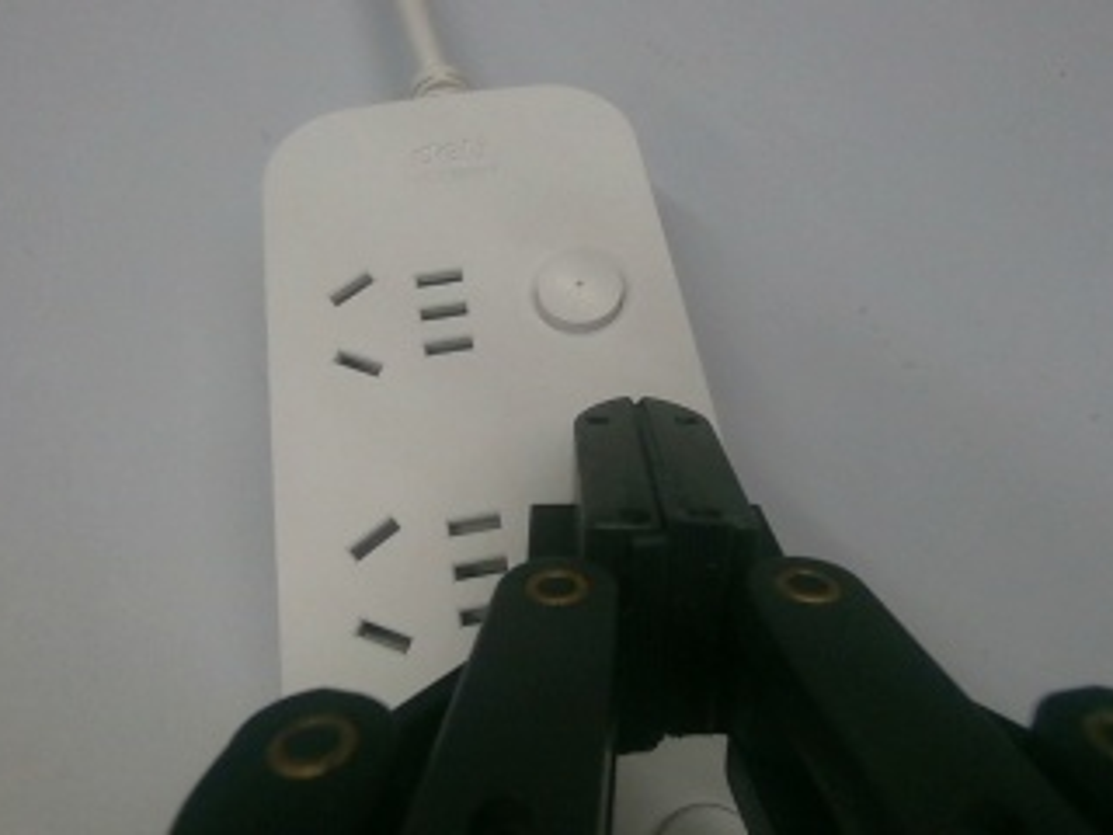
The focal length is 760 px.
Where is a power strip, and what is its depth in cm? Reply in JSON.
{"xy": [478, 311], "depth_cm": 11.9}
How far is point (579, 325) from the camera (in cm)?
11.7
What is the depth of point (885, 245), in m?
0.164
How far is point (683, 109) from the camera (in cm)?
17.7
